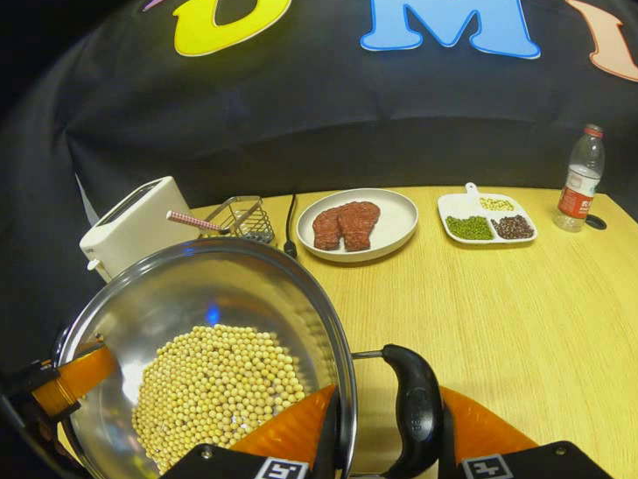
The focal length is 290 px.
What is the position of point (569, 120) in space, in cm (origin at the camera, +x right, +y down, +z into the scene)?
(49.0, -31.8, 36.7)

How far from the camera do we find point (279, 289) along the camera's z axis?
19.6 centimetres

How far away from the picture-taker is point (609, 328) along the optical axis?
0.19m

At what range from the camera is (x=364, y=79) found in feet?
1.51

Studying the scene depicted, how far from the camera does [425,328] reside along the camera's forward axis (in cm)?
29.7

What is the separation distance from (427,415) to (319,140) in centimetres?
57.2

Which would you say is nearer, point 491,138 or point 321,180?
point 491,138

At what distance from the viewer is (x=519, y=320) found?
262 millimetres

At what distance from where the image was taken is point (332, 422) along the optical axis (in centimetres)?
9.0

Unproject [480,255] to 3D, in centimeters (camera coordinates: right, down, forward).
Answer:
(23.9, 2.2, 37.1)

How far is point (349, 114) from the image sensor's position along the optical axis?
513 mm

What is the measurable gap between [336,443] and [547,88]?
67.6 centimetres

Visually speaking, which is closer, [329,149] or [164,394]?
[164,394]

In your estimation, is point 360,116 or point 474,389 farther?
point 360,116

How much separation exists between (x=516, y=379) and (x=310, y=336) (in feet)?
0.74

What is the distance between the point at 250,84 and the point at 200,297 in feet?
1.66

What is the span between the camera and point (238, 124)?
1.850ft
